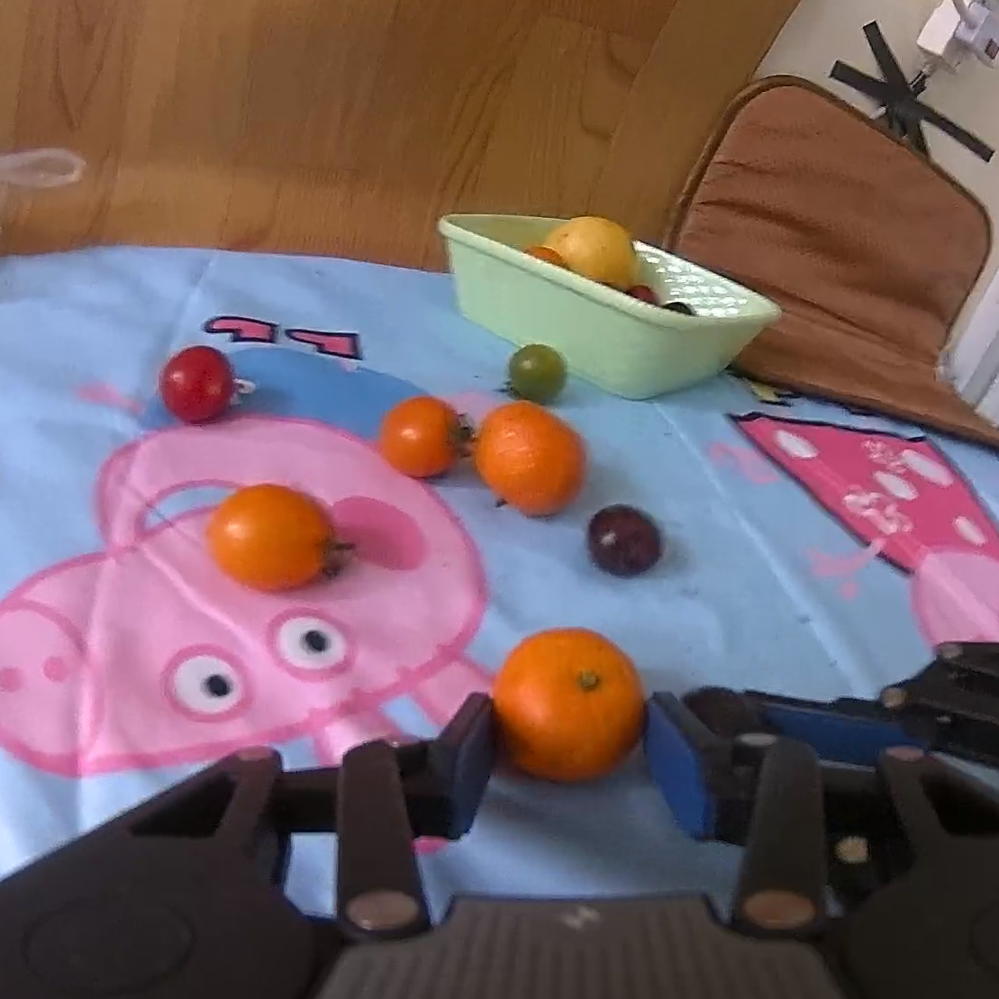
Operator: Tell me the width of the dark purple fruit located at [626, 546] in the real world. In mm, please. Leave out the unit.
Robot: 25
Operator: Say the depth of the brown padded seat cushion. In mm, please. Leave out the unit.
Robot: 489
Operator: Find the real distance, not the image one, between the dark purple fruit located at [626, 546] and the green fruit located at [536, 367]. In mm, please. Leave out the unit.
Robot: 114
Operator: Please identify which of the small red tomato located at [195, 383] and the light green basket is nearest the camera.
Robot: small red tomato
